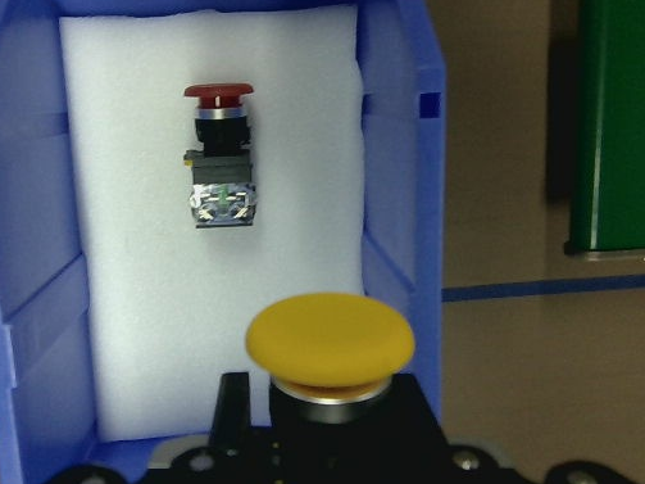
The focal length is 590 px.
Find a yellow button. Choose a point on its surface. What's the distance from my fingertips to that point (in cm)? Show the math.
Where the fingertips would meet: at (326, 407), depth ≈ 16.0 cm
Yellow button: at (330, 339), depth ≈ 14.6 cm
Forward = object depth - fingertip depth = 14.6 - 16.0 = -1.4 cm
Right of the fingertips ≈ 0.0 cm
Down from the fingertips ≈ -2.2 cm
Straight-line distance = sqrt(forward^2 + right^2 + down^2) = sqrt((-1.4)^2 + 0.0^2 + (-2.2)^2) = 2.6 cm
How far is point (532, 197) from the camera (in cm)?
39.8
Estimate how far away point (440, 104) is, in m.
0.244
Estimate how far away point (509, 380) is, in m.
0.419
